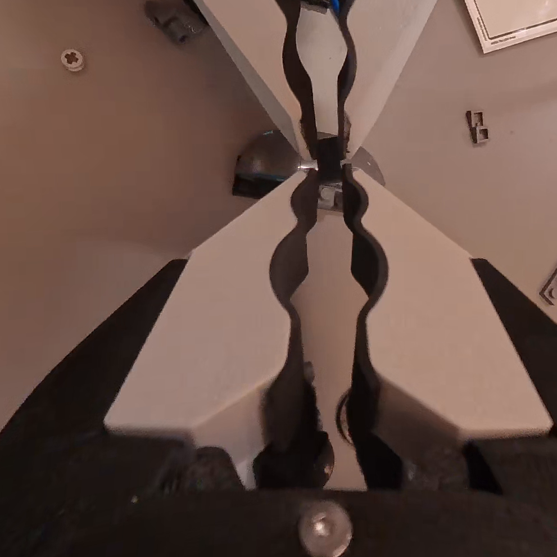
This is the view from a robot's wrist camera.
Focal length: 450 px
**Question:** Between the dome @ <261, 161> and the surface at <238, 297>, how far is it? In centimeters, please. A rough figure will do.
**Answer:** 10

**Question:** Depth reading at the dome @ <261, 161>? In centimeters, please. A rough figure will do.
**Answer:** 18

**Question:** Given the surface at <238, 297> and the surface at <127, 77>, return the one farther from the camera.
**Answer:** surface at <127, 77>

